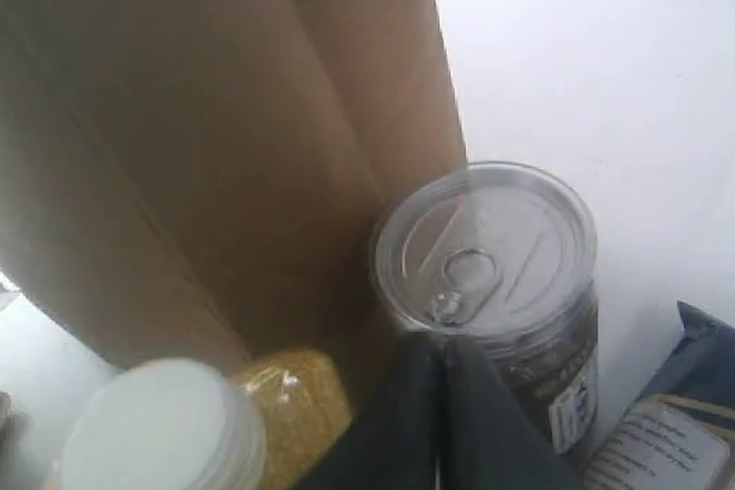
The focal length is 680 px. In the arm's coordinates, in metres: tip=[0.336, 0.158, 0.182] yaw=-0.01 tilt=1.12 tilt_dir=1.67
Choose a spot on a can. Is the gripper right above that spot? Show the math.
Can: at (484, 263)
Going straight down, the gripper lands: below the image
Error right in the image ~ 0.001 m
Error up in the image ~ 0.078 m
Image right, in the arm's axes = (cos(yaw), sin(yaw)) = (cos(-0.01), sin(-0.01)) = (1.000, -0.010)
Image up, in the arm's axes = (-sin(yaw), cos(yaw)) = (0.010, 1.000)
Move = error right * image right + error up * image up = 0.001 * (1.000, -0.010) + 0.078 * (0.010, 1.000) = (0.002, 0.078) m
Target = tip + move = (0.336, 0.158) + (0.002, 0.078) = (0.338, 0.236) m
Distance to move = sqrt(0.002**2 + 0.078**2) = 0.078 m
Lined up (within 0.02 m)? 0.078 >= 0.02, so no
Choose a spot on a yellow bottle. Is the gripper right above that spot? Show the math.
Yellow bottle: at (179, 453)
Going straight down, the gripper lands: below the image
Error right in the image ~ -0.061 m
Error up in the image ~ 0.002 m
Image right, in the arm's axes = (cos(yaw), sin(yaw)) = (cos(-0.01), sin(-0.01)) = (1.000, -0.010)
Image up, in the arm's axes = (-sin(yaw), cos(yaw)) = (0.010, 1.000)
Move = error right * image right + error up * image up = -0.061 * (1.000, -0.010) + 0.002 * (0.010, 1.000) = (-0.061, 0.003) m
Target = tip + move = (0.336, 0.158) + (-0.061, 0.003) = (0.275, 0.161) m
Distance to move = sqrt((-0.061)**2 + 0.003**2) = 0.061 m
Lined up (within 0.02 m)? 0.061 >= 0.02, so no
